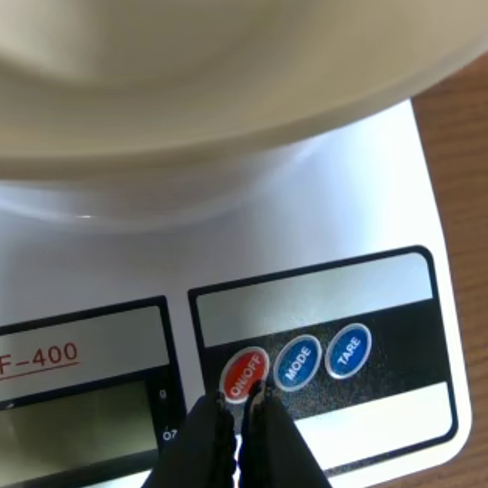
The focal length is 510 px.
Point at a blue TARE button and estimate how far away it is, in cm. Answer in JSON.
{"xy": [348, 352], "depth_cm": 13.5}
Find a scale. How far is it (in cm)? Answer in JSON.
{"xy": [38, 336], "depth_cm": 11.9}
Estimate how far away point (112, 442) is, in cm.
12.2
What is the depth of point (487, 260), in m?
0.17
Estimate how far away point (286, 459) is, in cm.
6.9
